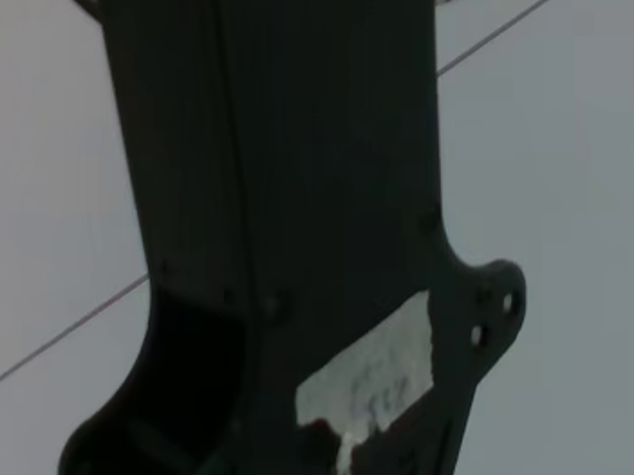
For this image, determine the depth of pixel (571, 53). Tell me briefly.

That's 21.3 inches.

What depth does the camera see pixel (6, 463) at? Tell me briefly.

That's 21.9 inches.

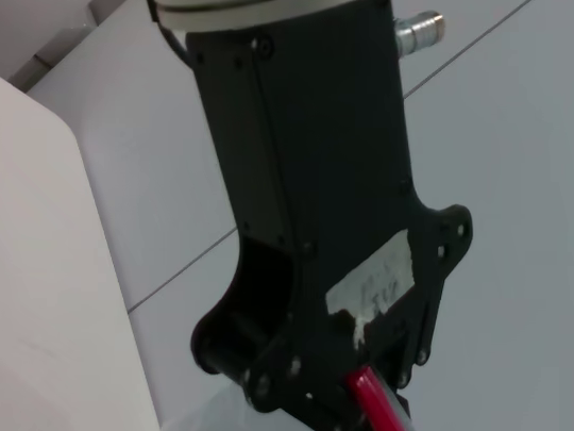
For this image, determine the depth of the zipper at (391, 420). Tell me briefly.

That's 5.9 inches.

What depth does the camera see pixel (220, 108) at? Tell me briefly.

That's 5.1 inches.

